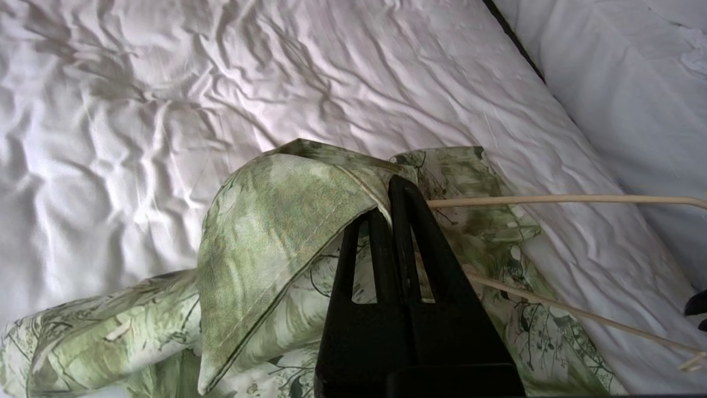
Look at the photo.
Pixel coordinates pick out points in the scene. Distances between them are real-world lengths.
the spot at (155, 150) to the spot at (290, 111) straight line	17.3 cm
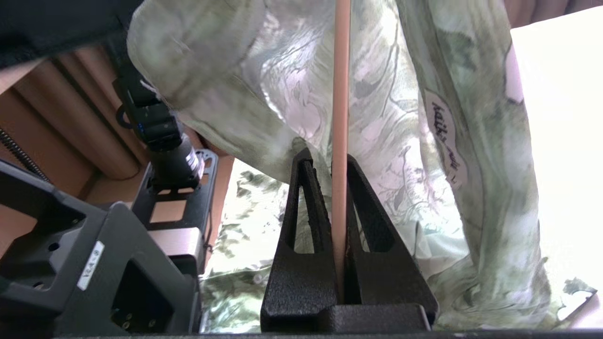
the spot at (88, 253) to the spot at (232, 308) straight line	20.3 cm
